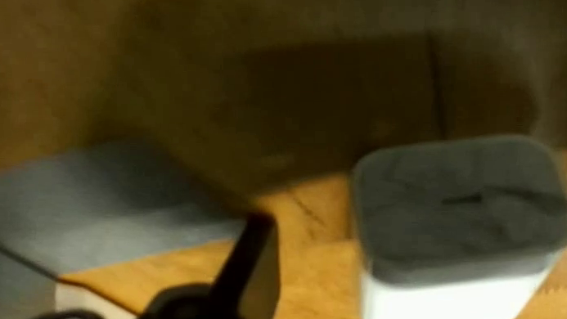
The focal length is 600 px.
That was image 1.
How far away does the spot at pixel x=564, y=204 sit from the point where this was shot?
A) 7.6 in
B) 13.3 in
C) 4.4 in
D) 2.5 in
C
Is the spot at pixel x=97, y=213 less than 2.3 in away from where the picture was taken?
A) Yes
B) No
B
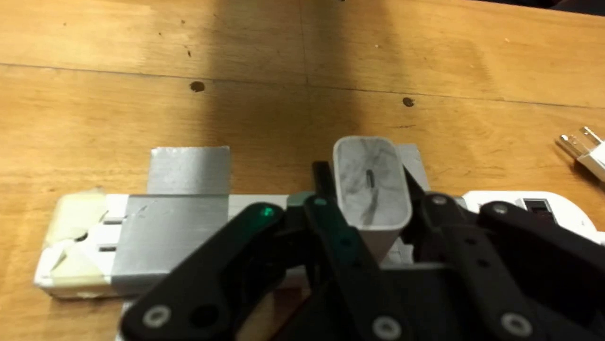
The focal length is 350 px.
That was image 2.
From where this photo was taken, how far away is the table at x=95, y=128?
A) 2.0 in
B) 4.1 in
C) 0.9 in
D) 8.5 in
D
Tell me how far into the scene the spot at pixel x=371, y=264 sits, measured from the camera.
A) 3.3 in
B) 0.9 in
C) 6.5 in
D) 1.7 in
A
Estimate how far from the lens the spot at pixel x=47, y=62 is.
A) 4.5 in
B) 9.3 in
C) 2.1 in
B
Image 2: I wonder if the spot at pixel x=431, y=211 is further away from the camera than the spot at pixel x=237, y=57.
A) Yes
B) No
B
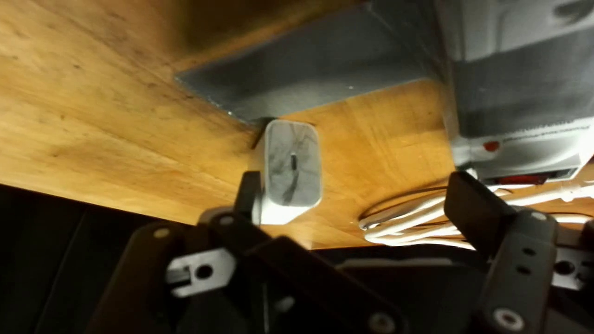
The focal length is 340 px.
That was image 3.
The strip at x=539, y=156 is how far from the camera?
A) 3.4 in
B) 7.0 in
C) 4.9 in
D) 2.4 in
C
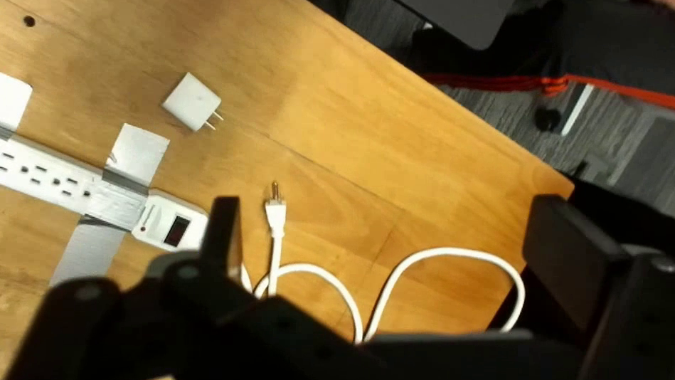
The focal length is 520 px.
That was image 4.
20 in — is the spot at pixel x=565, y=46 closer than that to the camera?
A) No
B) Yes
A
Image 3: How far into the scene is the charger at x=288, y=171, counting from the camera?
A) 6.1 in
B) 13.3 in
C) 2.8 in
A
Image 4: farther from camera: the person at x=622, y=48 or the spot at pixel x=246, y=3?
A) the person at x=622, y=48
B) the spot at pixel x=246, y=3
A
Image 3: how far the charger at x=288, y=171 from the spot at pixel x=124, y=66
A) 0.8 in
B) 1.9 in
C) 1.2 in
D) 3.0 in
D
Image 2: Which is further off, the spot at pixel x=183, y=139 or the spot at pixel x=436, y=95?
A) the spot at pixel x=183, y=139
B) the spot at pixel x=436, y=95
B
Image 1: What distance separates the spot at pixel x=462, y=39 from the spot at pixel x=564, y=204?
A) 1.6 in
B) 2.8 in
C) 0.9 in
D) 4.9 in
A
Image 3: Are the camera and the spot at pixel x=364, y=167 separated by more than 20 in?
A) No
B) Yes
A
